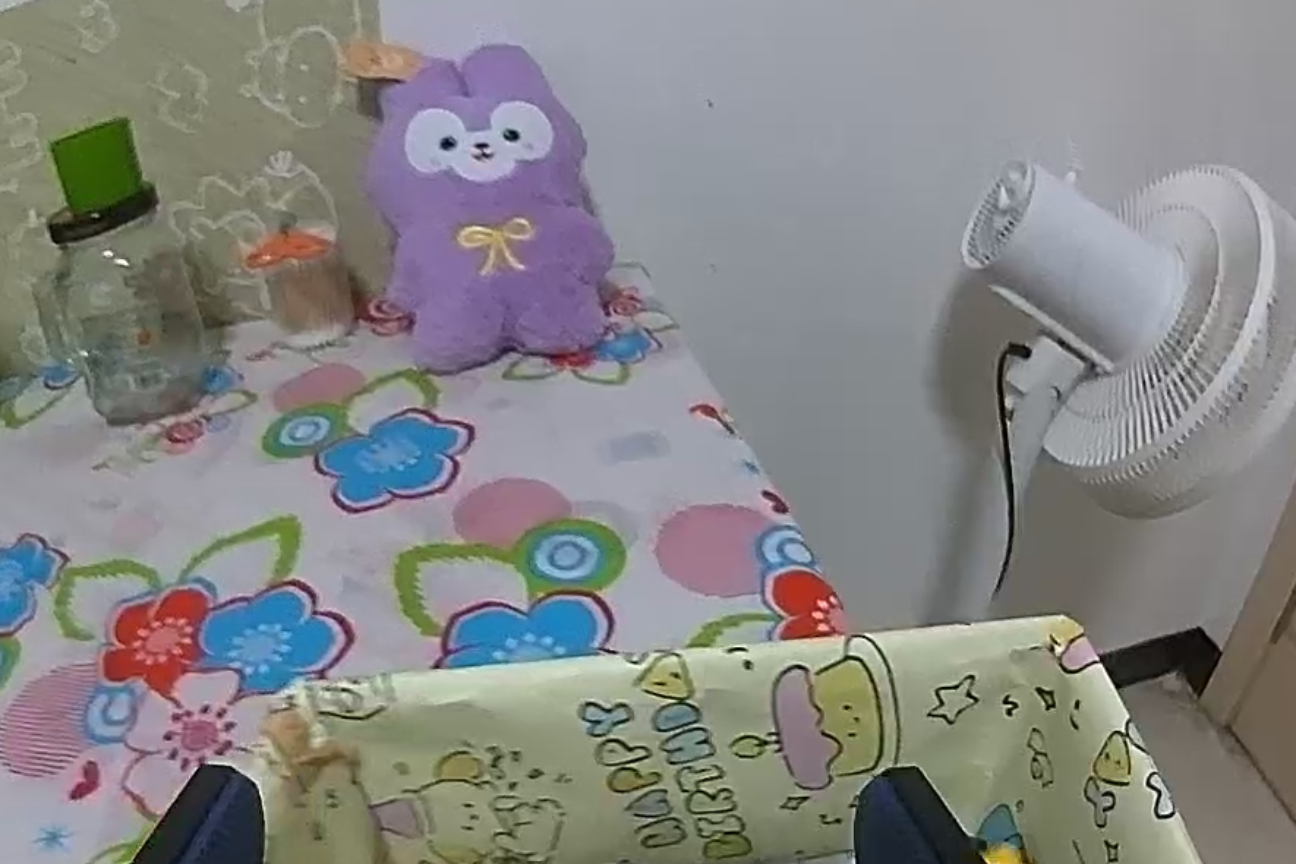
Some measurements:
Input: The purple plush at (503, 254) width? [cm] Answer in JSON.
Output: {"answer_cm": 12.2}
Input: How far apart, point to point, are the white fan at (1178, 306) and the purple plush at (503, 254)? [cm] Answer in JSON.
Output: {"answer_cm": 46.7}
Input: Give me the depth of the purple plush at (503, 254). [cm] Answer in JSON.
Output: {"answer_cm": 50.4}
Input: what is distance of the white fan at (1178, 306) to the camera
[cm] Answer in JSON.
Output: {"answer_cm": 50.9}
